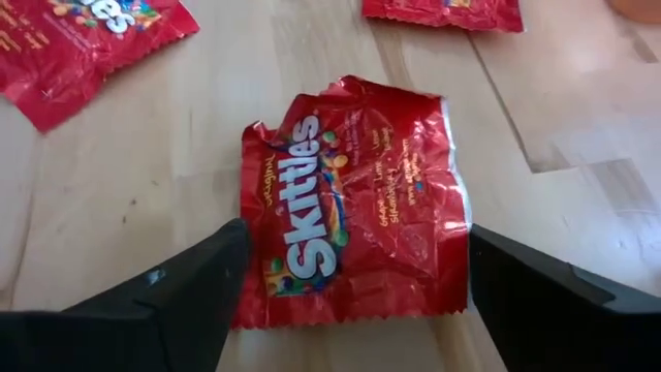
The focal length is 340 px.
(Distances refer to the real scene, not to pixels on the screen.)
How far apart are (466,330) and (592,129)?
8.2 cm

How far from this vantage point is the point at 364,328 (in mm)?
83

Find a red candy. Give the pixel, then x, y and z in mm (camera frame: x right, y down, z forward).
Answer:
(356,202), at (7, 5, 83)

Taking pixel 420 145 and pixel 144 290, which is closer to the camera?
pixel 144 290

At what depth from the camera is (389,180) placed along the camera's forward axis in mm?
83

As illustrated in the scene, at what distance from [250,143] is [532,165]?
0.287 feet

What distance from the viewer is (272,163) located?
90 millimetres

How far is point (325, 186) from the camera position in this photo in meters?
0.085

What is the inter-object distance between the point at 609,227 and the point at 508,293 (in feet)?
0.160

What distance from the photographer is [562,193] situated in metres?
0.103

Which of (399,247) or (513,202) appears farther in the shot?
(513,202)

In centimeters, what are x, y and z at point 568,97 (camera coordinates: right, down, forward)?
(8.4, -3.0, 11.7)

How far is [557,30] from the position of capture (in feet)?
0.420

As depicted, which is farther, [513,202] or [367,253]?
[513,202]

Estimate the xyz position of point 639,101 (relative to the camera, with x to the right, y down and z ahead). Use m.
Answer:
(0.112, -0.029, 0.120)

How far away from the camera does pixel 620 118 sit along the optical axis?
116 millimetres

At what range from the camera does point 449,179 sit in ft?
0.275

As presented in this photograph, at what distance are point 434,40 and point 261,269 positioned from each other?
0.330 ft
